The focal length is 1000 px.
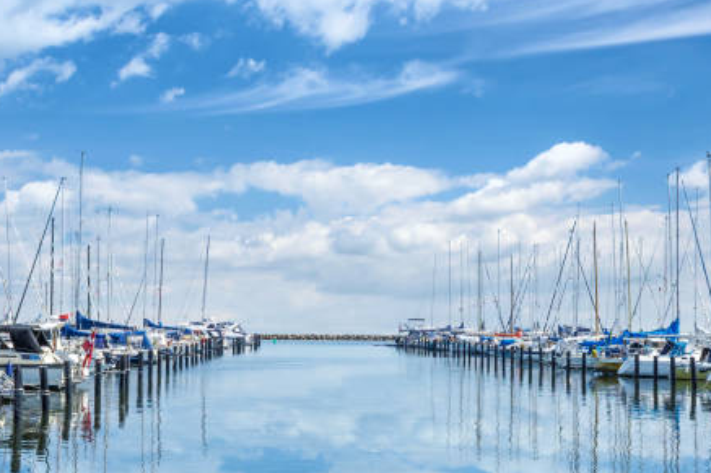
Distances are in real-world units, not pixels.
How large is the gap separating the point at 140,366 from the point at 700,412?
103 ft

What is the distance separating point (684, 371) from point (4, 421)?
150 feet

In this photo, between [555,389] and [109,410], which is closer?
[109,410]

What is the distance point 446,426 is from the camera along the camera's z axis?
43.1 metres

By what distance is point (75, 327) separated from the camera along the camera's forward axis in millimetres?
77549

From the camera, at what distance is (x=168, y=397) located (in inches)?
2212

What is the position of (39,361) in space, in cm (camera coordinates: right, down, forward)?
(-1663, 660, 5239)

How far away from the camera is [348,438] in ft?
128

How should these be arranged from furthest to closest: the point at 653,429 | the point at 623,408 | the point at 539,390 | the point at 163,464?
the point at 539,390
the point at 623,408
the point at 653,429
the point at 163,464

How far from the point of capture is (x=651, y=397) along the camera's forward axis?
5842cm

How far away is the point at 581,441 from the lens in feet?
125

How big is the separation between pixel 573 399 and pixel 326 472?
30033 mm

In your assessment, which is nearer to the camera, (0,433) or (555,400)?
(0,433)

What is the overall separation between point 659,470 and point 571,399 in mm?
26696

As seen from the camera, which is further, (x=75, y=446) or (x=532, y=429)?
(x=532, y=429)

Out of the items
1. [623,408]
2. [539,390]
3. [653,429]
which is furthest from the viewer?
[539,390]

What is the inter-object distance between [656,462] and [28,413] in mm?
26594

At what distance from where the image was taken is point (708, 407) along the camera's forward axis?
52058mm

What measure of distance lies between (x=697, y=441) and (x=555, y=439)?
5147 mm

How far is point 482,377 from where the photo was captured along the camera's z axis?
78.4 metres

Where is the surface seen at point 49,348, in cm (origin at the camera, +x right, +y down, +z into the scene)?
(-1712, 628, 5567)

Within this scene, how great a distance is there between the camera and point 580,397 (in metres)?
58.5

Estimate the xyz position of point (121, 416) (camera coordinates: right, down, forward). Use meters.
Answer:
(-10.44, 8.04, 44.49)
